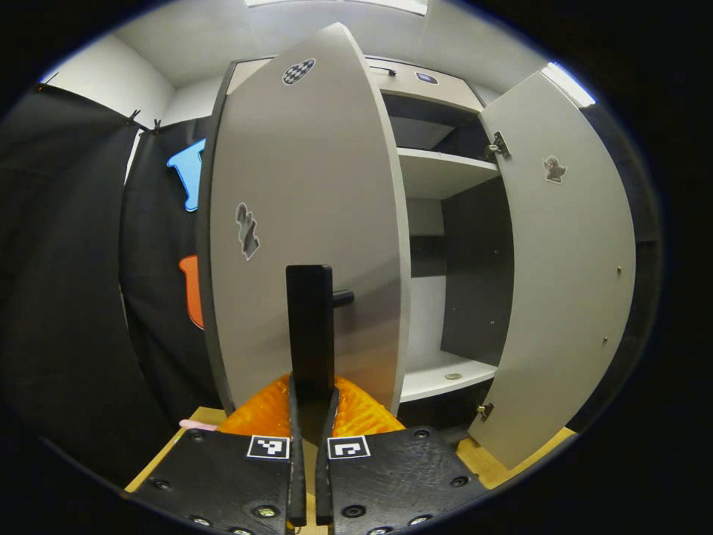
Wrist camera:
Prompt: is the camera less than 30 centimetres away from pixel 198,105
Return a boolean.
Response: false

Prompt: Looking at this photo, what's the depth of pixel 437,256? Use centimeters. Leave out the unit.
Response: 56.0

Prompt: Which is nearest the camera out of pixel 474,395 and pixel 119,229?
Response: pixel 474,395

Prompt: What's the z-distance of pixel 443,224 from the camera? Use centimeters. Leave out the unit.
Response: 55.7

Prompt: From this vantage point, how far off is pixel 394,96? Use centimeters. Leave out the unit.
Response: 28.7

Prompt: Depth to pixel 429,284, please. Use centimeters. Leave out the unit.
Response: 55.8

